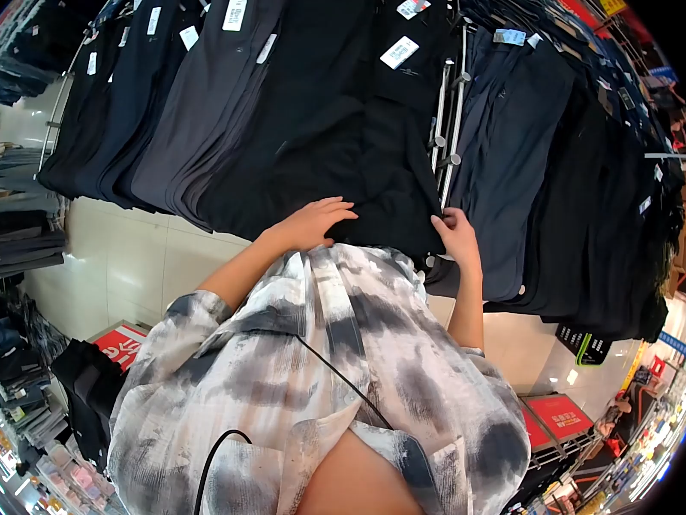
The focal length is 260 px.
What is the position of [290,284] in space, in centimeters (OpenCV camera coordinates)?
(-6.3, 3.3, 31.1)

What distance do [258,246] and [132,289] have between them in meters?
1.725

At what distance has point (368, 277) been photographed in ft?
1.209

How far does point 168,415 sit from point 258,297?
18.4 centimetres

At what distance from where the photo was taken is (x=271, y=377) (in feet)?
0.617

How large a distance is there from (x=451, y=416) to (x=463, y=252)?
12.64 inches

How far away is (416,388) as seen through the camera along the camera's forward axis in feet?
0.660

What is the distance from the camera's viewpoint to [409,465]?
124 millimetres

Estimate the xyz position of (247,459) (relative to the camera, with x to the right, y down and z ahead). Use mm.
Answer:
(-51, 116, 109)

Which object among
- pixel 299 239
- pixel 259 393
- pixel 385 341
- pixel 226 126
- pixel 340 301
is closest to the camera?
pixel 259 393

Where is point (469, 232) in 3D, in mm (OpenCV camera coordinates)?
(246, -49, 464)

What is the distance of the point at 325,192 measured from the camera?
0.523 meters

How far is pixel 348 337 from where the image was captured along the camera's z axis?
24.2 cm

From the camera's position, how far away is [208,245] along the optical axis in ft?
4.686

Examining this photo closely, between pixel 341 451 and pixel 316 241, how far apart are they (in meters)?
0.352

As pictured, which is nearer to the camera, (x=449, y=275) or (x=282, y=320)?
(x=282, y=320)

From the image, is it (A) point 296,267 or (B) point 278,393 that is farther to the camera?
(A) point 296,267

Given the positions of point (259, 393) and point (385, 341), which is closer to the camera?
point (259, 393)

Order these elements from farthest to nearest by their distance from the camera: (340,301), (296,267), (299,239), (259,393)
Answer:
1. (299,239)
2. (296,267)
3. (340,301)
4. (259,393)

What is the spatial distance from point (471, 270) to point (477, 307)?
2.64 inches

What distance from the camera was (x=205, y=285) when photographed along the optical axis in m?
0.365

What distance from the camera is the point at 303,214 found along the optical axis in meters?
0.459

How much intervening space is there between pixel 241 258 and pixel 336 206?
204 mm
